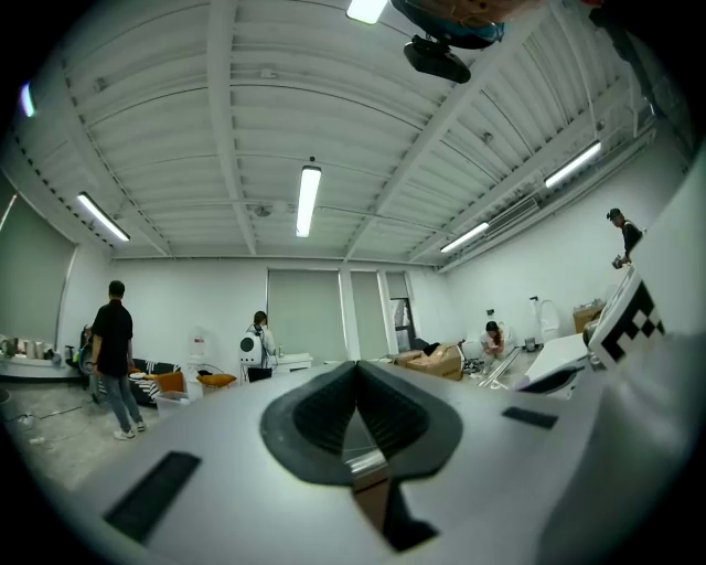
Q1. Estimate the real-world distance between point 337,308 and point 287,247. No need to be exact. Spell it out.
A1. five feet

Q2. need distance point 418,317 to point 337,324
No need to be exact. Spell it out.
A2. seven feet

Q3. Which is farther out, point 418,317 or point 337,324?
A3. point 418,317

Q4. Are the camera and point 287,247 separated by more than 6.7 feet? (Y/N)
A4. Y

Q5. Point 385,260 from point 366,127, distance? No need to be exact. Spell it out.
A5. nine feet

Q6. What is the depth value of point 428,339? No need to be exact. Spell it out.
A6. twelve feet

